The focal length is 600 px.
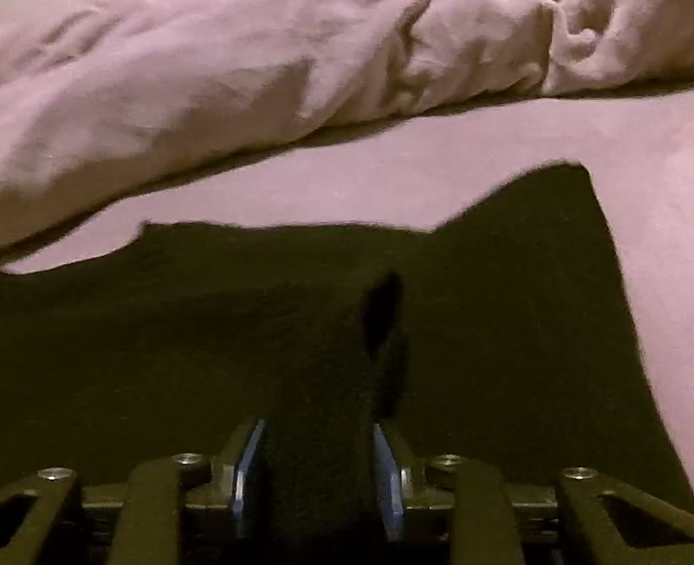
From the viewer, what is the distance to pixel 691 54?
402 mm

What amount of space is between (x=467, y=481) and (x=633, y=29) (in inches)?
17.48

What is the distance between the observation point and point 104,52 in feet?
1.496

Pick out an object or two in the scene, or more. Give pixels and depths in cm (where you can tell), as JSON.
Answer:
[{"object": "rolled duvet", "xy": [308, 69], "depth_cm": 44.4}, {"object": "black garment", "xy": [147, 376]}]

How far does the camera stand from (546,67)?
0.455m

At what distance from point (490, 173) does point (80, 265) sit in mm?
264

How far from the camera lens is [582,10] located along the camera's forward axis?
16.97 inches

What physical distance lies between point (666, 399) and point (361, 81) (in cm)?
34.5

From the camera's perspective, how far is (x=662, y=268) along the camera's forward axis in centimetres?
24.5

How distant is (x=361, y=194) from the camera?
37.7 centimetres

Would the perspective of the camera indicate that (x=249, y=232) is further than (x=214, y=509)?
Yes

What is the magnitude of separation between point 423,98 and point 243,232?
0.219 metres

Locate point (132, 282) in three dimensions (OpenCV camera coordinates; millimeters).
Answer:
(-117, 0, 316)

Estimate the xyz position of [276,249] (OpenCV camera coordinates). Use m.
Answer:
(-0.035, -0.017, 0.304)

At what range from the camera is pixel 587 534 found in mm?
70

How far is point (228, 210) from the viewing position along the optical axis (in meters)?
0.396

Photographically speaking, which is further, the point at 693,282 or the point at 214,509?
the point at 693,282

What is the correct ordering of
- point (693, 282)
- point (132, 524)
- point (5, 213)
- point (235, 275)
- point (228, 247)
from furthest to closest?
point (5, 213) → point (228, 247) → point (235, 275) → point (693, 282) → point (132, 524)
